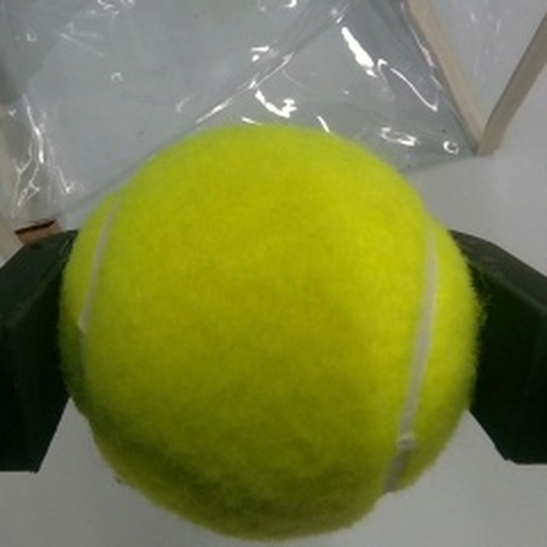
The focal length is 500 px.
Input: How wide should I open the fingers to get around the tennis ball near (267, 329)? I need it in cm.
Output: 6.2
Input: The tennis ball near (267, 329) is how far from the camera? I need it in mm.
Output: 66
